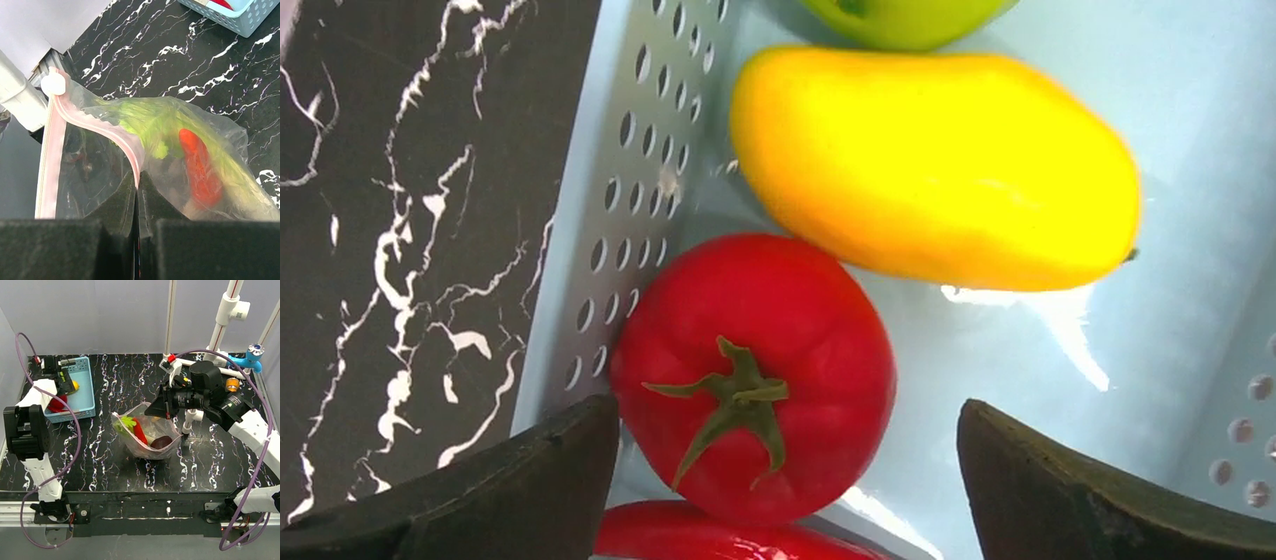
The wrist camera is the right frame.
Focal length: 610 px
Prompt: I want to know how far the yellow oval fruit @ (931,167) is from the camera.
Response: 15.5 centimeters

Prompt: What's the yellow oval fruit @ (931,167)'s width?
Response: 6.1 centimeters

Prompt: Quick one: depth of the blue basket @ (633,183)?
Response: 15.0 centimeters

